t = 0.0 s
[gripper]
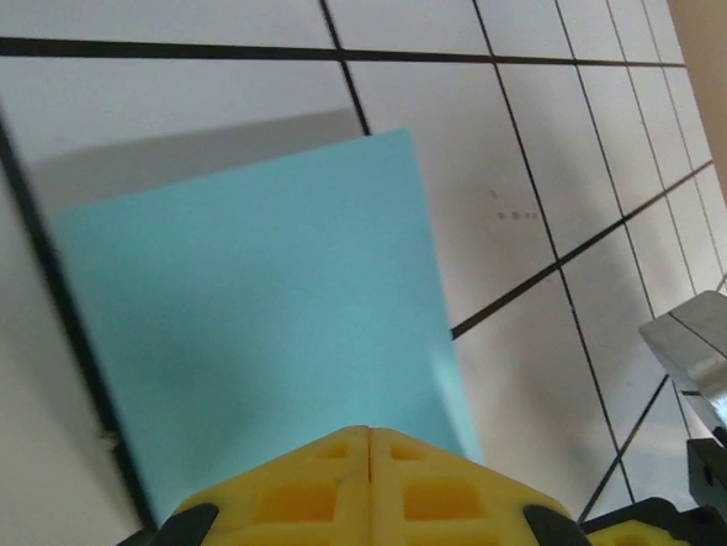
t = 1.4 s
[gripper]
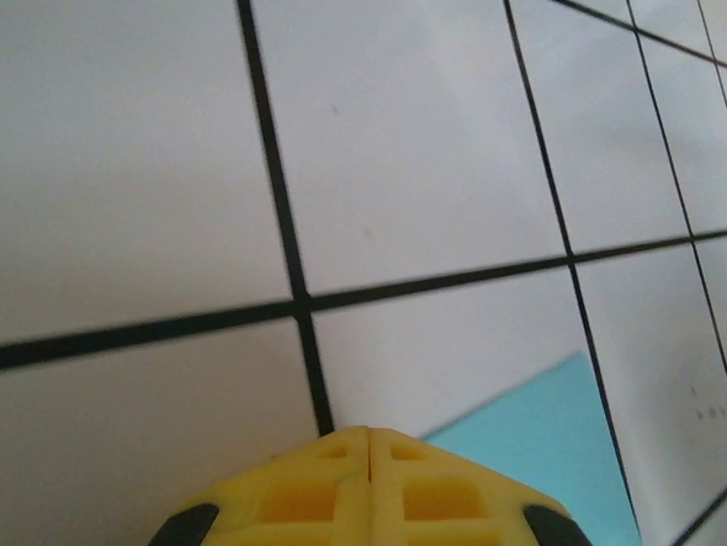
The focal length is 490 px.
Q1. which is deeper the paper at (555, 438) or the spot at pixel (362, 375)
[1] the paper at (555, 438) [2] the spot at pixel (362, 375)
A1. 1

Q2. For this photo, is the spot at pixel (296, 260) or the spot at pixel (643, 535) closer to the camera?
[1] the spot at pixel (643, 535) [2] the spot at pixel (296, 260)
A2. 2

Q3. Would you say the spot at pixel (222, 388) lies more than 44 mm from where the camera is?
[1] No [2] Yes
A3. 2

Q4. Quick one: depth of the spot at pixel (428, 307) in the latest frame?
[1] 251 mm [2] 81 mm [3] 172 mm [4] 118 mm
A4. 4

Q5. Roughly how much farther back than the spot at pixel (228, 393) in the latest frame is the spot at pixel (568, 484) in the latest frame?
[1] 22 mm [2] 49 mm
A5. 2

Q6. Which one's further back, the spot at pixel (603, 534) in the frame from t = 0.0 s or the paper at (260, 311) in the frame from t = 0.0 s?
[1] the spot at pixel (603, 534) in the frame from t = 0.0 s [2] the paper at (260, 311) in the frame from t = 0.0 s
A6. 1

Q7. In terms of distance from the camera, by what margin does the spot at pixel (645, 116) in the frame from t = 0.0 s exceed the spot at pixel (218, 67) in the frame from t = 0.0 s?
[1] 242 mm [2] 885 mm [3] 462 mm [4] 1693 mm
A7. 1

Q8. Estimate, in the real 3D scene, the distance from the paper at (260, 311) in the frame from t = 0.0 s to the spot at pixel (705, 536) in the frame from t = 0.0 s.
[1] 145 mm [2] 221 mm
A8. 1

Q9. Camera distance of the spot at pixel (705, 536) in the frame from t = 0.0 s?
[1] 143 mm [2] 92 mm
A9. 1

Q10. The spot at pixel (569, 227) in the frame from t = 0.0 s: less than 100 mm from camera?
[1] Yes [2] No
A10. 2

